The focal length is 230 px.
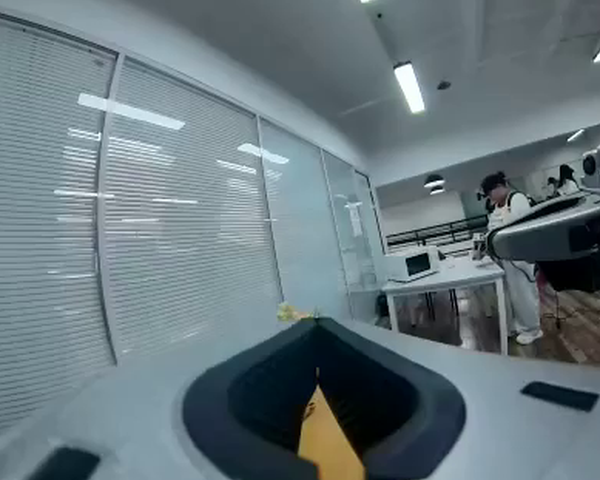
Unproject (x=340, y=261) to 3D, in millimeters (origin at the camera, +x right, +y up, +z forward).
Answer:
(437, -242, 2543)

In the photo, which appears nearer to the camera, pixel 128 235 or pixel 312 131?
pixel 128 235

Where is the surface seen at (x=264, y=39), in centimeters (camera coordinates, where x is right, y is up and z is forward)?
(-40.3, 206.3, 188.0)

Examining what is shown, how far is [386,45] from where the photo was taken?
2253 mm

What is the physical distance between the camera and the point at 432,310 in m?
2.70

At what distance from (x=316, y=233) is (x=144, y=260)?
5.048 feet

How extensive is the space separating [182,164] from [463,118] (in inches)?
175.63

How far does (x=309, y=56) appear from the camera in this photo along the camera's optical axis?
7.340 feet

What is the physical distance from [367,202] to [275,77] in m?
2.52

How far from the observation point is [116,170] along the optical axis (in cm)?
86.4

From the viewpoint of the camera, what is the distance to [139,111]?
94.8cm

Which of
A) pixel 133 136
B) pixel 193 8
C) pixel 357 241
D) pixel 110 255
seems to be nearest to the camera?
pixel 110 255

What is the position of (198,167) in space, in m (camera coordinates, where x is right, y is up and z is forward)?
(-0.590, 0.404, 1.239)

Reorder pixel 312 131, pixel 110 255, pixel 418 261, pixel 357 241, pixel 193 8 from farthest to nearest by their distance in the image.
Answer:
1. pixel 357 241
2. pixel 312 131
3. pixel 418 261
4. pixel 193 8
5. pixel 110 255

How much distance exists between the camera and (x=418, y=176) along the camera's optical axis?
4057 mm

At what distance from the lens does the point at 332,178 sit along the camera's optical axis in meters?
2.76

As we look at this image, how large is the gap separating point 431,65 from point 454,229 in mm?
4732

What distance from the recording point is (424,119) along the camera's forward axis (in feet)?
11.69

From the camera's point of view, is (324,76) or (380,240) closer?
(324,76)

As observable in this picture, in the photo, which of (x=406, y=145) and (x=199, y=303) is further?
(x=406, y=145)

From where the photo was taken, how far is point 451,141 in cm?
343.9

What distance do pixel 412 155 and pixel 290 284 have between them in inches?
139.82

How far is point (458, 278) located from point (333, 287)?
116.1cm
